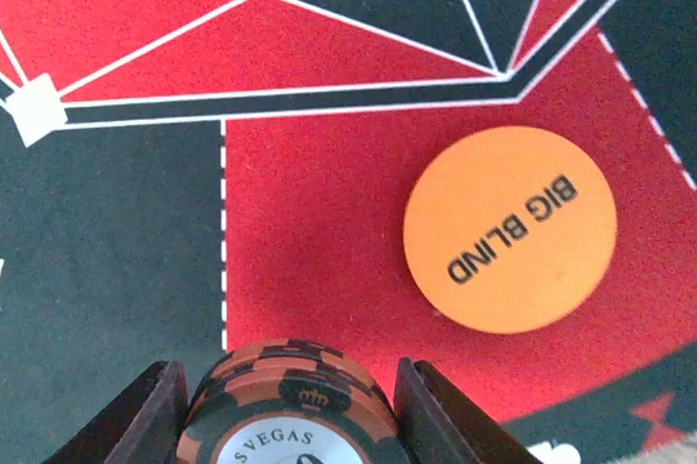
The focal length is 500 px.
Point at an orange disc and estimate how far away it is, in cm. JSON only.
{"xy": [512, 213], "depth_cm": 11.6}
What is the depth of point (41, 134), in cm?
12.1
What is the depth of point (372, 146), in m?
0.118
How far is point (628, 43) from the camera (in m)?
0.113
